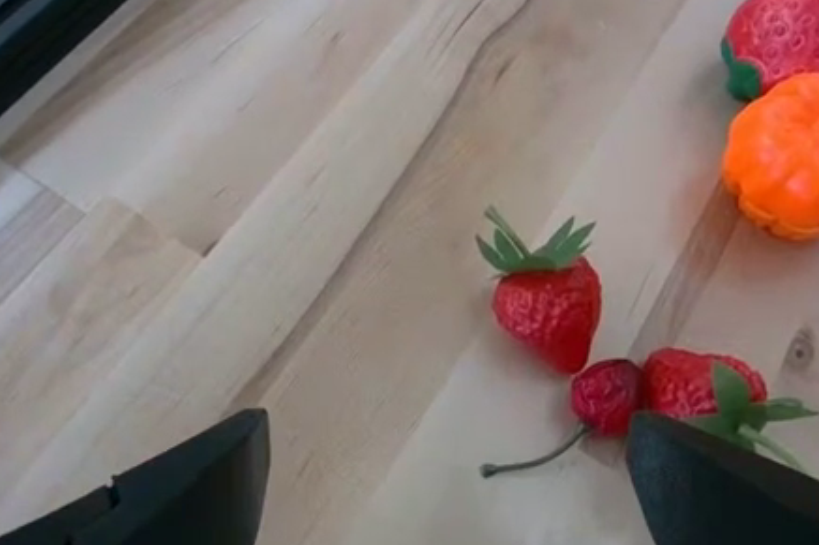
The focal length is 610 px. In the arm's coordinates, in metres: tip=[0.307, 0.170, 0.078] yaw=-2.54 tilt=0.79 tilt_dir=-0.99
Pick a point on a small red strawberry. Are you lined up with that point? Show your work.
Small red strawberry: pixel (548, 287)
Where the gripper would land if lowered vertically: (427, 502)
Offset right in the picture ≈ 0.034 m
Offset up in the picture ≈ 0.054 m
Picture right, in the arm's axes = (cos(yaw), sin(yaw)) = (cos(-2.54), sin(-2.54)) = (-0.824, -0.566)
Picture up, in the arm's axes = (-sin(yaw), cos(yaw)) = (0.566, -0.824)
Move = offset right × picture right + offset up × picture up = 0.034 × (-0.824, -0.566) + 0.054 × (0.566, -0.824) = (0.003, -0.064) m
New position = tip + move = (0.307, 0.170) + (0.003, -0.064) = (0.310, 0.106) m
Length of the move = √(0.003² + (-0.064)²) = 0.064 m
Lined up (within 0.02 m)? 0.064 ≥ 0.02, so no
